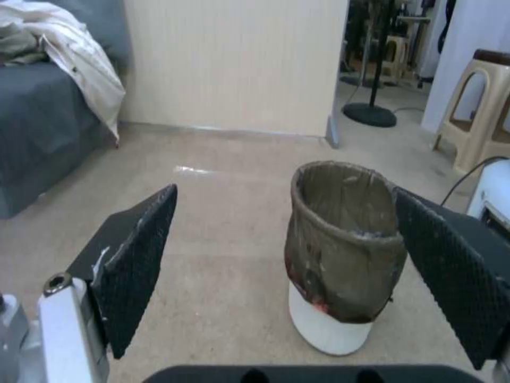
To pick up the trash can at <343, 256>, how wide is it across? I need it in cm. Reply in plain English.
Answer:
The real-world width of the trash can at <343, 256> is close to 22.0 centimetres.
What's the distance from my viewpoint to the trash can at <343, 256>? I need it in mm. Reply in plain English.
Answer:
The trash can at <343, 256> lies at roughly 444 millimetres from the camera.
